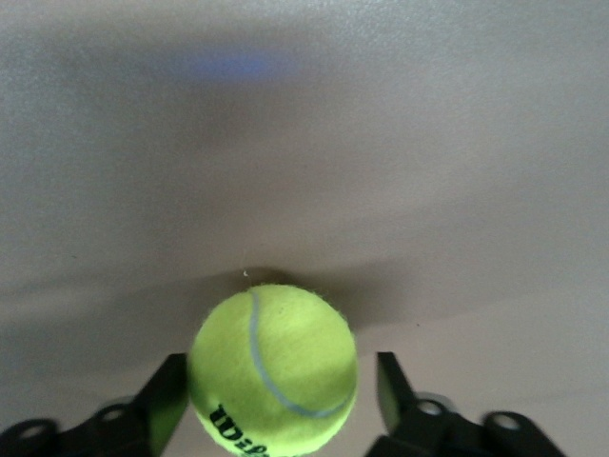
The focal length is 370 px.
EE-frame delta to the tennis ball:
0.0 in left, 0.8 in up, 1.5 in back
